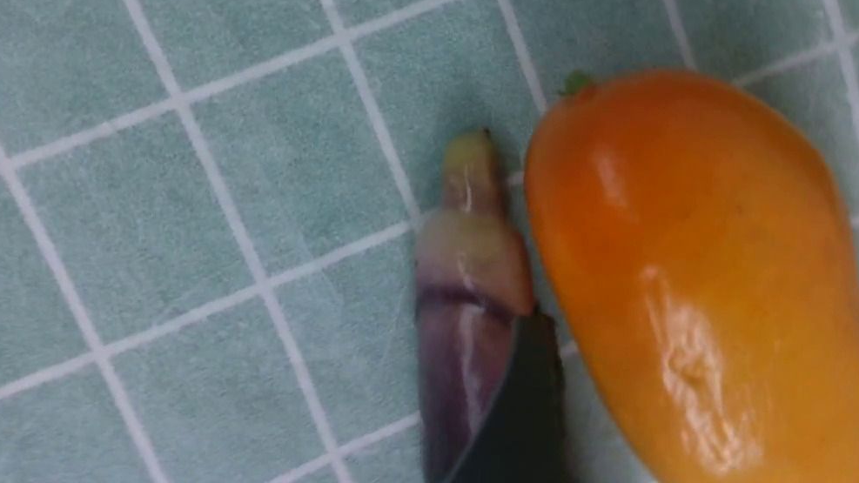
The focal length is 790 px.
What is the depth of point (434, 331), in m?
0.171
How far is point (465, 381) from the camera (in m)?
0.166
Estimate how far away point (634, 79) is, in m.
0.160
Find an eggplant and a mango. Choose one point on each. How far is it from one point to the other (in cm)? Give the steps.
Eggplant: pixel (470, 291), depth ≈ 16.9 cm
Mango: pixel (687, 247), depth ≈ 15.1 cm
Gap across the image ≈ 4.2 cm
Depth gap = 16.9 − 15.1 = 1.8 cm
Total distance = √(gap across the image² + depth gap²) = √(4.2² + 1.8²) = 4.6 cm
